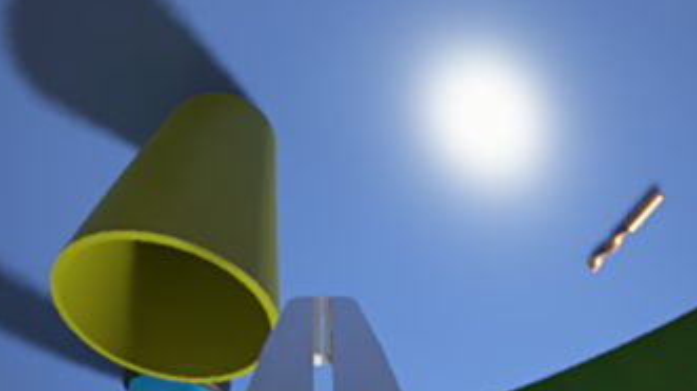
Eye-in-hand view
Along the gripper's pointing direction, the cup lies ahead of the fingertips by 1.9 centimetres.
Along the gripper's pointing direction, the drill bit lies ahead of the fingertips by 9.8 centimetres.
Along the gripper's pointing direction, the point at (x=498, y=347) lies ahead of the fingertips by 10.7 centimetres.
